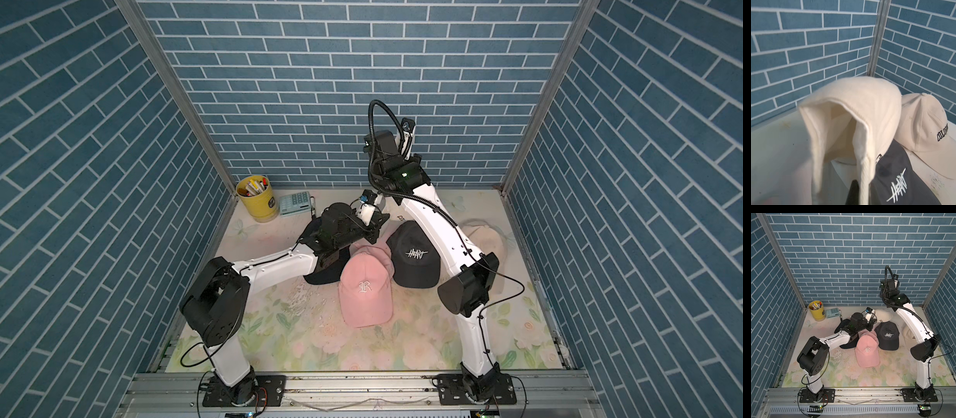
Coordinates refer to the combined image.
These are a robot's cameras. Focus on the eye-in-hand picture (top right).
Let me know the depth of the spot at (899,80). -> ~638 mm.
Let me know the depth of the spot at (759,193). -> ~255 mm.
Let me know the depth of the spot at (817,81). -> ~501 mm.
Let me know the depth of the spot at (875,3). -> ~532 mm.
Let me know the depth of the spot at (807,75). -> ~457 mm.
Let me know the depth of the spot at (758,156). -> ~309 mm.
